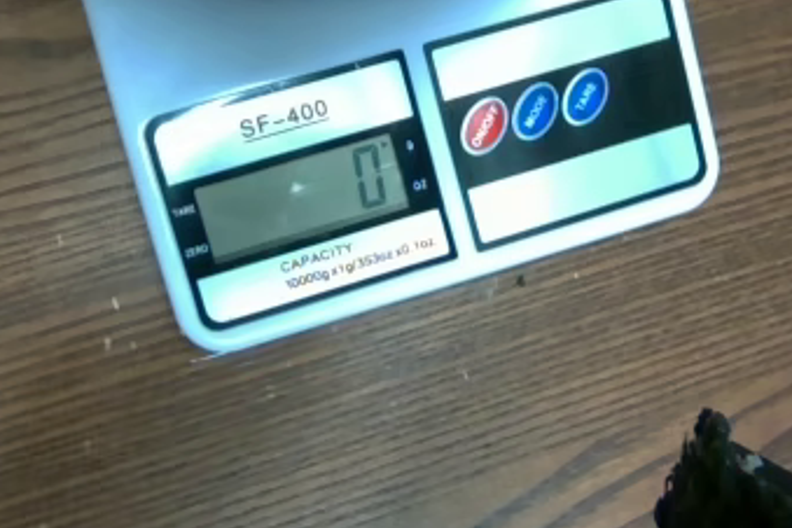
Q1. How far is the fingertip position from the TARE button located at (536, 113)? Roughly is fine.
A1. About 132 millimeters

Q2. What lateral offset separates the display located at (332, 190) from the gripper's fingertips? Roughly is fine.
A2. 2 millimeters right

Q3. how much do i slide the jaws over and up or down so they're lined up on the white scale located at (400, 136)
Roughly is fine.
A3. 20 millimeters right; 1 millimeter up

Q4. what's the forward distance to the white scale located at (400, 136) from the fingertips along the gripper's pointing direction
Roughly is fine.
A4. About 113 millimeters

